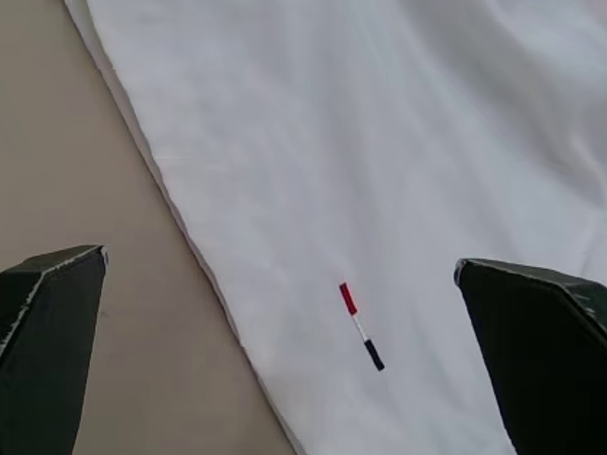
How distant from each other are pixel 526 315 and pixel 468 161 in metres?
0.198

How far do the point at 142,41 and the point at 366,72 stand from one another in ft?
0.326

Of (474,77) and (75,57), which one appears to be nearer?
(75,57)

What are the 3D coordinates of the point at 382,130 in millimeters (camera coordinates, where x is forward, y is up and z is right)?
(240, 40, 32)

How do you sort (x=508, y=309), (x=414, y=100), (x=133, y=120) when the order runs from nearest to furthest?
(x=508, y=309), (x=133, y=120), (x=414, y=100)

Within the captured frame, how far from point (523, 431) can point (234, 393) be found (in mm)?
112

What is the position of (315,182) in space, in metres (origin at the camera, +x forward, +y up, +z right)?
(0.206, 0.016, 0.004)

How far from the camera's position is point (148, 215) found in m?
0.176

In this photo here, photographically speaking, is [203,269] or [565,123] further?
[565,123]

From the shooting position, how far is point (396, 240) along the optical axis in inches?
8.91

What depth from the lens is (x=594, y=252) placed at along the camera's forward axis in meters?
0.334

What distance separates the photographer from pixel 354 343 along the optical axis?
20.7 cm

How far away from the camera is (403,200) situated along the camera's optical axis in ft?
0.772

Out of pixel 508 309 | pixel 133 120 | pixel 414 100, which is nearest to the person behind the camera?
pixel 508 309

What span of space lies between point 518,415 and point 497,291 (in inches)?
0.72

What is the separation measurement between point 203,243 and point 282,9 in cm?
9.6

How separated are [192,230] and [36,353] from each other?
0.362 feet

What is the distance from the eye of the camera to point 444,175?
0.256 metres

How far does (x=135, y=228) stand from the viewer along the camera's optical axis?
0.173 meters

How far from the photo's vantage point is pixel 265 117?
0.651ft

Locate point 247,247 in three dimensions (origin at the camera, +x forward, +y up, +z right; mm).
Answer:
(185, -6, -18)

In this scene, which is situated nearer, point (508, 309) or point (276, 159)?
point (508, 309)

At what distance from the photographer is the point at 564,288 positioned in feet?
0.249
